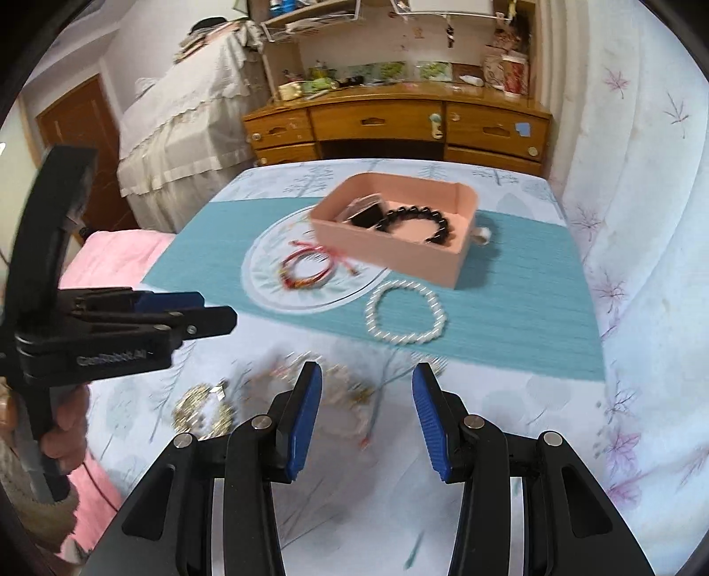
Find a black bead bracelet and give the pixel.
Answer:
[415, 221]

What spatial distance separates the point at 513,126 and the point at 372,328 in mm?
842

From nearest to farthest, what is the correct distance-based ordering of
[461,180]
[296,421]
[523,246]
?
[296,421]
[523,246]
[461,180]

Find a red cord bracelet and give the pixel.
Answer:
(305, 268)

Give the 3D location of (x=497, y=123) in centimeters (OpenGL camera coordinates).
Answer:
(41.8, 57.6, -64.9)

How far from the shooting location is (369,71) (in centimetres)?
103.2

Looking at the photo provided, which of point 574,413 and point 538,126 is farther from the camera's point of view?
point 538,126

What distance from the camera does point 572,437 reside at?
0.155m

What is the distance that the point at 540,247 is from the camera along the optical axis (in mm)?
285

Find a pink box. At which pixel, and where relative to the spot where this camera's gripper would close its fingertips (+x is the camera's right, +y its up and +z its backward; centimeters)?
(389, 247), offset (2.2, 9.3, -13.6)

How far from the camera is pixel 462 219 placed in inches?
12.85

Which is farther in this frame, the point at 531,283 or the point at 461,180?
the point at 461,180

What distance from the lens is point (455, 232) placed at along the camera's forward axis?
1.023 ft

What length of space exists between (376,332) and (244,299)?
0.161 metres

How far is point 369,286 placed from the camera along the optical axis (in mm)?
280

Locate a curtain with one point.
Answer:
(643, 200)

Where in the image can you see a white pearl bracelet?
(405, 314)

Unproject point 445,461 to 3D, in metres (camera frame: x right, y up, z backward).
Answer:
(0.023, -0.044, -0.067)

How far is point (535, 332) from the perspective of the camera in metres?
0.220

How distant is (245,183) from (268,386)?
485 millimetres

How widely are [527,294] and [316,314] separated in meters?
0.217

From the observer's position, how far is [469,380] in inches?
8.05
